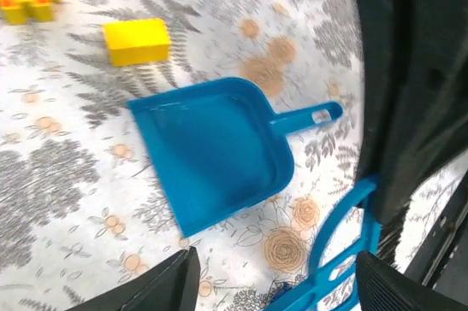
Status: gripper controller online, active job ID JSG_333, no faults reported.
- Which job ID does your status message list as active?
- The active job ID is JSG_333.
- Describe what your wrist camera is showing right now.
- A blue dustpan lies on a pale surface printed with grey and tan plant-like patterns, with yellow objects at the upper left and a blue slotted object near the dark gripper at the lower right.
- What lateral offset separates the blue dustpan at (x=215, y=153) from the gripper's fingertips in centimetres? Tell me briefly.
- Around 5.7 cm to the left.
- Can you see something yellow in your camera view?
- Yes, near the top left
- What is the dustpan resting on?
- A patterned cloth or surface
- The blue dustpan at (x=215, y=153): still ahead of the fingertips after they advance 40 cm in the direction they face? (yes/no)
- No
